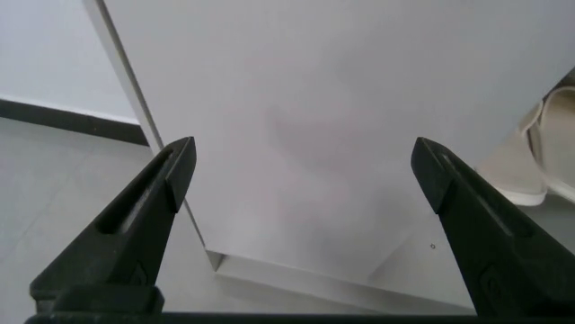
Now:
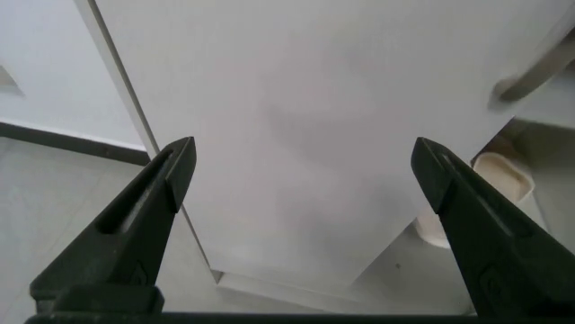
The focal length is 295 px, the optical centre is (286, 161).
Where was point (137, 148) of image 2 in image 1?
[127, 120]
